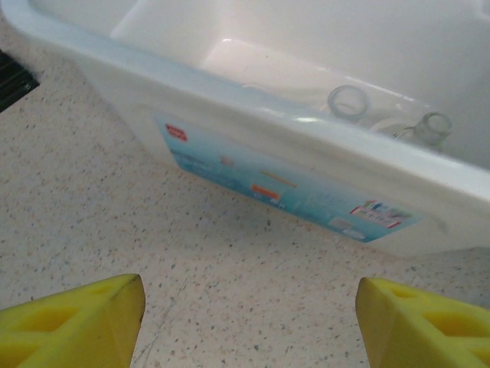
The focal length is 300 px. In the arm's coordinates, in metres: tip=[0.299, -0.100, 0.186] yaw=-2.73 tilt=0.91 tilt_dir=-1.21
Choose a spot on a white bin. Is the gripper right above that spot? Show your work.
White bin: at (178, 65)
Where the gripper would land: (237, 311)
Error right in the image ≈ -0.032 m
Error up in the image ≈ 0.095 m
Image right, in the arm's axes = (cos(yaw), sin(yaw)) = (cos(-2.73), sin(-2.73)) = (-0.916, -0.400)
Image up, in the arm's axes = (-sin(yaw), cos(yaw)) = (0.400, -0.916)
Move = error right × image right + error up × image up = -0.032 × (-0.916, -0.400) + 0.095 × (0.400, -0.916) = (0.067, -0.074) m
Goal = tip + move = (0.299, -0.100) + (0.067, -0.074) = (0.366, -0.174) m
Length of the move = √(0.067² + (-0.074)²) = 0.100 m
Lined up (within 0.02 m)? 0.100 ≥ 0.02, so no
